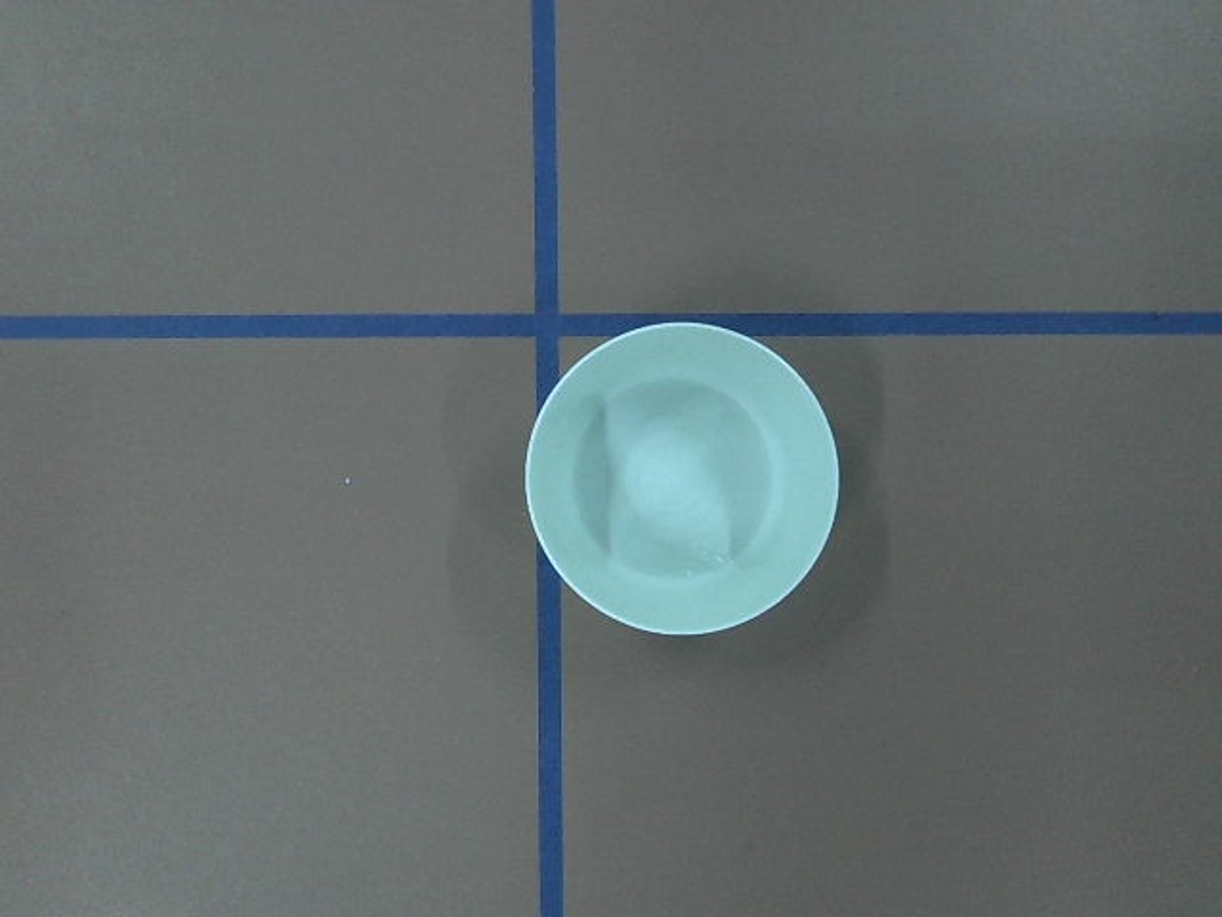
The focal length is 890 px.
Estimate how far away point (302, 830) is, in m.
0.38
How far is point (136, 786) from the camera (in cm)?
38.1
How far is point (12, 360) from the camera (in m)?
0.38
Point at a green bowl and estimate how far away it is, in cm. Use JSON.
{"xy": [684, 472], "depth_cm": 38.2}
